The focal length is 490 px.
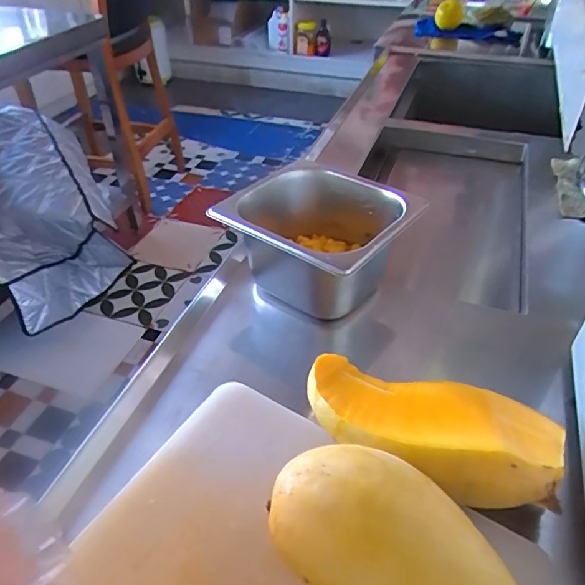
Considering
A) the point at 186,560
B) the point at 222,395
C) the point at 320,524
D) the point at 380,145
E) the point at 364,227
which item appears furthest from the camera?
the point at 380,145

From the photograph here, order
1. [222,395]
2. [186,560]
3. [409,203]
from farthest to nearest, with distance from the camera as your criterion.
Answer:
[409,203]
[222,395]
[186,560]

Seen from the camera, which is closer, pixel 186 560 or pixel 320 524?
pixel 320 524

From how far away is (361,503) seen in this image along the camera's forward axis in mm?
277

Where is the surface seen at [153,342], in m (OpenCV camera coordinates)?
(-0.468, 0.170, 1.665)

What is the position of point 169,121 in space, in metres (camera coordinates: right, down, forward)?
(-0.666, -0.925, 2.662)

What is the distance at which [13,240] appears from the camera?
1664 mm

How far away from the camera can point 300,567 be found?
283 millimetres

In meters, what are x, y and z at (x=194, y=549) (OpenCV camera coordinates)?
(-0.068, 0.177, 0.340)

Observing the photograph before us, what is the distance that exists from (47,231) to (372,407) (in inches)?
60.17

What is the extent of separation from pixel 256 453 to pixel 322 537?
12.7cm

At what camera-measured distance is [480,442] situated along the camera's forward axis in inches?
12.88

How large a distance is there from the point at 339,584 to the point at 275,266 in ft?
1.041

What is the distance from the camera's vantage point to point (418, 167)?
941 millimetres

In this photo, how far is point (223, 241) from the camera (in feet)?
7.036

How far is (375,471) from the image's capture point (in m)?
0.296

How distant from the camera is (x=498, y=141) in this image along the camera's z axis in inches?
35.15

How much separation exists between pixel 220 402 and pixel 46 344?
56.79 inches

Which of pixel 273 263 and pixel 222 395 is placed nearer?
pixel 222 395

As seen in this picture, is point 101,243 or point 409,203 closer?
point 409,203

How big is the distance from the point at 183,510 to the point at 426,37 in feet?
5.189

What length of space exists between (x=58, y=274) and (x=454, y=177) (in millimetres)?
1280

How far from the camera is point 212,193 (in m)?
2.530
